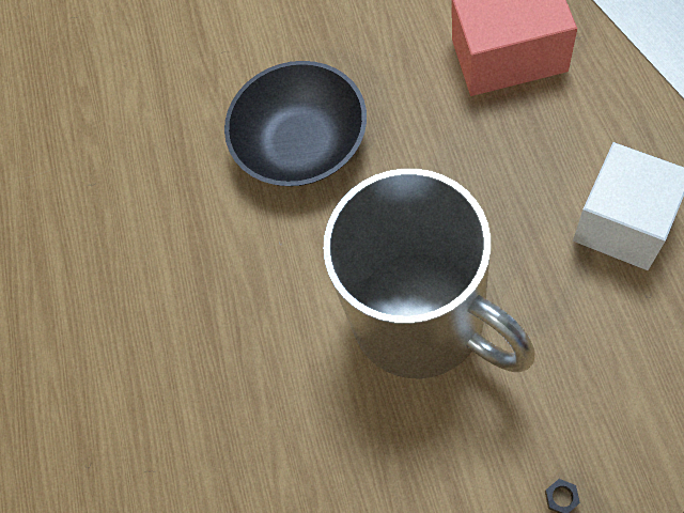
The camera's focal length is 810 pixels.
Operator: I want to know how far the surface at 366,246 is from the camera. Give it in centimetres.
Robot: around 45.8 centimeters
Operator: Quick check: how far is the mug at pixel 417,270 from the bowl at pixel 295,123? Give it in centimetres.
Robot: around 13.4 centimeters
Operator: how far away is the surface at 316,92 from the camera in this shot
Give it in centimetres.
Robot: around 54.3 centimeters
